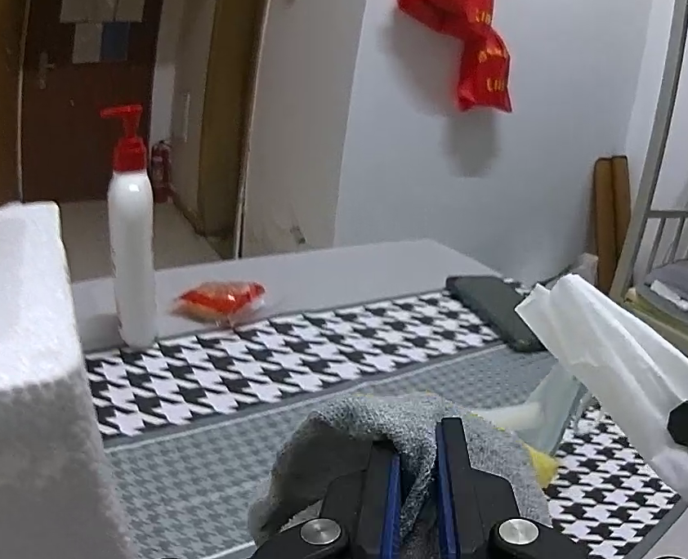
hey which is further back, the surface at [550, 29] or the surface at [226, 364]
The surface at [550, 29]
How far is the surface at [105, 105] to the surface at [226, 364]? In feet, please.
12.0ft
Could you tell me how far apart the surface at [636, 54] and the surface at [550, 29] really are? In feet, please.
2.4ft
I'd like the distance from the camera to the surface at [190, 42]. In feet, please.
9.9ft
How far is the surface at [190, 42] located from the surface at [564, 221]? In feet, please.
8.5ft
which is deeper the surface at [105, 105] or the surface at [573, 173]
The surface at [105, 105]
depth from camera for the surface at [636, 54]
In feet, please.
6.6ft
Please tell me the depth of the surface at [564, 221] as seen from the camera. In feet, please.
7.1ft
